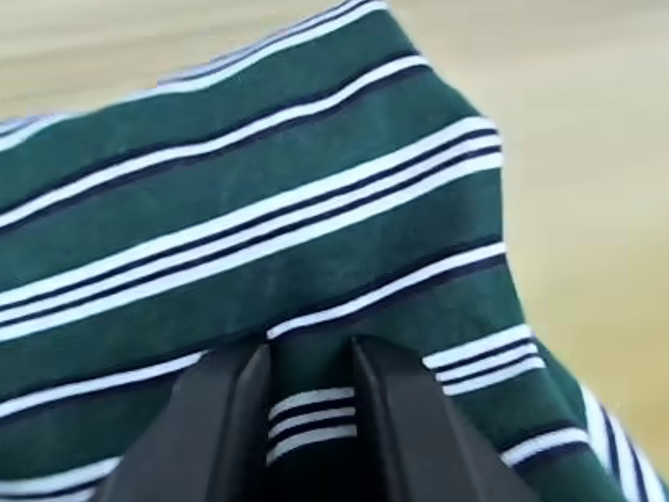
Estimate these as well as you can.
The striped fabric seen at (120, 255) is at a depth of 96 mm.
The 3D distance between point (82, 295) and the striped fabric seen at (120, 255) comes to 10 mm.
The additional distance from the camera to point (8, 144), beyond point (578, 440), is 26 mm.
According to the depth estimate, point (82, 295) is 92 mm from the camera.
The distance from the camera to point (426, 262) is 101 mm.
